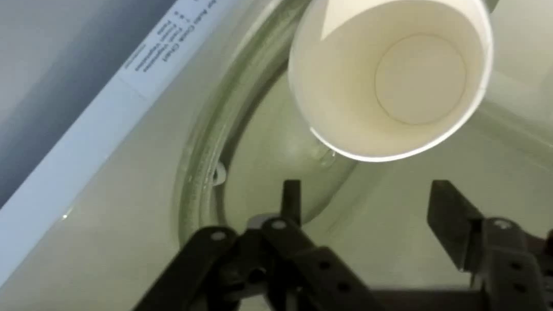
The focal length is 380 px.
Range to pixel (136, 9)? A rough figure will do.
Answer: About 178 millimeters
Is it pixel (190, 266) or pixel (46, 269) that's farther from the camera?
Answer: Pixel (46, 269)
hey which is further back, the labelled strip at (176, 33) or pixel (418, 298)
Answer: The labelled strip at (176, 33)
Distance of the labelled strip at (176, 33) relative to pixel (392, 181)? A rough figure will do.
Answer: About 322 millimeters
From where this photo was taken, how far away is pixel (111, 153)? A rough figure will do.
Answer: About 156 millimeters
